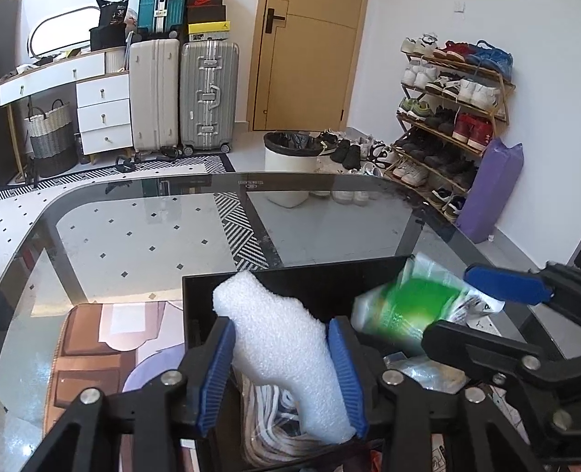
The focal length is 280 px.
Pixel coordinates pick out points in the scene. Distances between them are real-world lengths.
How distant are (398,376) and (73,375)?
227 mm

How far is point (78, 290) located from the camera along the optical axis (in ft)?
0.736

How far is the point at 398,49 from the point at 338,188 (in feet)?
6.319

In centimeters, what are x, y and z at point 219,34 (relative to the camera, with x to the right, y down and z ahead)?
(-42.1, -123.8, 137.4)

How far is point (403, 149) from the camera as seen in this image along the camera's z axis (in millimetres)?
1618

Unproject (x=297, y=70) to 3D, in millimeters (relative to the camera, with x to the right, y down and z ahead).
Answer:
(62, -1353, 2036)

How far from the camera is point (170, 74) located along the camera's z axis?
133.1cm

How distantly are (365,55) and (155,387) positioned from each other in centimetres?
264.1

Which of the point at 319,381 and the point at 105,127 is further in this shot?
the point at 105,127

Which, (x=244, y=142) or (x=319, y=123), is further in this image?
(x=319, y=123)

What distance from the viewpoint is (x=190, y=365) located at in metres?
0.080

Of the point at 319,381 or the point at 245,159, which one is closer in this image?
the point at 319,381

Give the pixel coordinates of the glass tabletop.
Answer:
(147, 239)

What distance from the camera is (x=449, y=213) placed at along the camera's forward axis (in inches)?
54.22

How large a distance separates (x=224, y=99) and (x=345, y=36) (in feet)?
4.265

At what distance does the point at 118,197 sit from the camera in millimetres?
389

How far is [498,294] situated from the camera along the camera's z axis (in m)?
0.138

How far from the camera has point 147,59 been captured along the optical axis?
1221 millimetres
